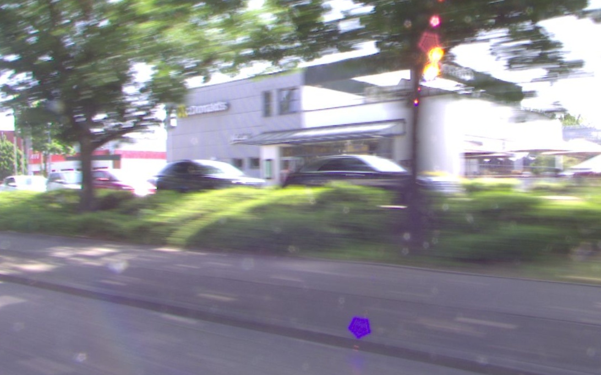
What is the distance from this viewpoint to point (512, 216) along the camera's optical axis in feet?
33.0

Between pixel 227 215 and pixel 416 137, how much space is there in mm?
4978

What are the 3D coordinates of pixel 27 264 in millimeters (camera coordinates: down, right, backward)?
(1370, -4952, -10986)

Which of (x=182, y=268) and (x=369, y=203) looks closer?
(x=182, y=268)

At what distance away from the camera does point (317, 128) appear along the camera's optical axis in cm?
3365

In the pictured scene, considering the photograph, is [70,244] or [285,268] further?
[70,244]

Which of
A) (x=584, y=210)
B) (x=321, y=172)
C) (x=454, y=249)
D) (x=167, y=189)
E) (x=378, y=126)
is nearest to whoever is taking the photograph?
(x=454, y=249)

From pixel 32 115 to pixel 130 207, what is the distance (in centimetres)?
426

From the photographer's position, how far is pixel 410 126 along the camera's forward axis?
9.11 metres

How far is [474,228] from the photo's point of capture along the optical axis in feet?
33.1

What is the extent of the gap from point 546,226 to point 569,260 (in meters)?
1.20

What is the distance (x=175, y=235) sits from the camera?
12.6 metres

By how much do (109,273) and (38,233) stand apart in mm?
7917

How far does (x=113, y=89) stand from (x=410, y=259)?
11.3 metres

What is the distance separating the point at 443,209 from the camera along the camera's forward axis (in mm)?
11224

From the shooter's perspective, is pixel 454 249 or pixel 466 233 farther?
pixel 466 233

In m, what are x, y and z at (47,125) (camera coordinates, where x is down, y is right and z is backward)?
(-2.06, -8.58, -20.37)

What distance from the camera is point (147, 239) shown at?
13.2 m

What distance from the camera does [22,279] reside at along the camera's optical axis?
986 centimetres

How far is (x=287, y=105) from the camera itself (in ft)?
120

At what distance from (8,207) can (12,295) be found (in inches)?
489

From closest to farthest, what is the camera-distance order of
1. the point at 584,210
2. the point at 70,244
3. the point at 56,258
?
the point at 584,210, the point at 56,258, the point at 70,244

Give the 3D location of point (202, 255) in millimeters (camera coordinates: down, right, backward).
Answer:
(1255, -1824, -10812)
